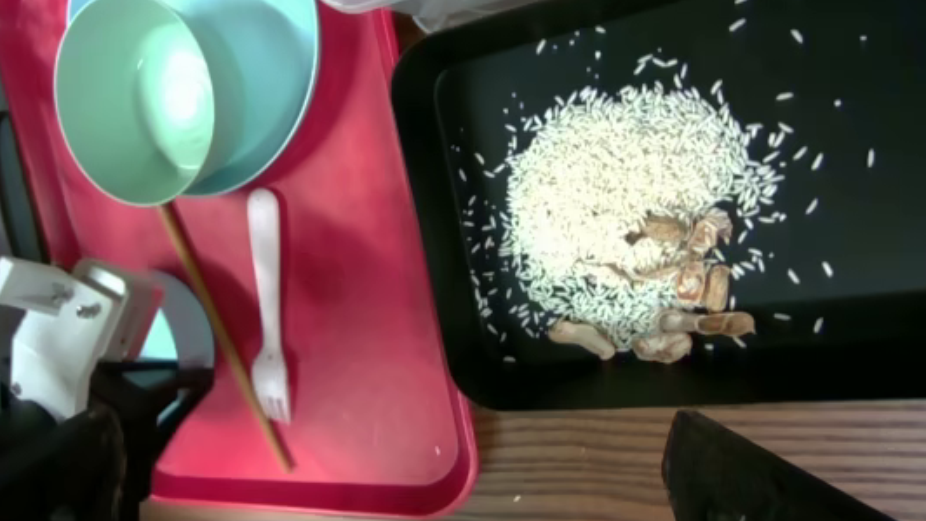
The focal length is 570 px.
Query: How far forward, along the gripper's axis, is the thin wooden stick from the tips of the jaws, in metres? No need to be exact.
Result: 0.23 metres along the approach axis.
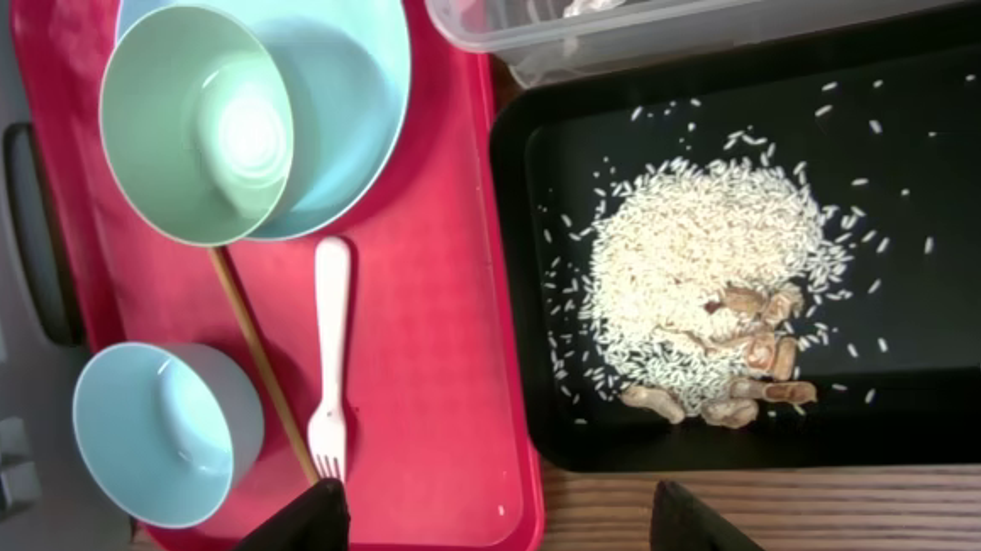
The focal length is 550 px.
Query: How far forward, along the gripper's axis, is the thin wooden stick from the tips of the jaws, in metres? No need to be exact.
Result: 0.23 metres along the approach axis.
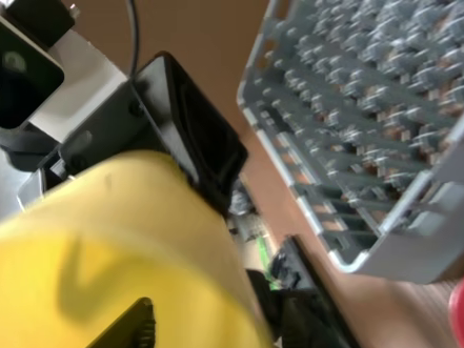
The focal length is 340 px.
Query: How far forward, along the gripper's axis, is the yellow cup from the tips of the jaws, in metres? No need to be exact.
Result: 0.01 metres along the approach axis.
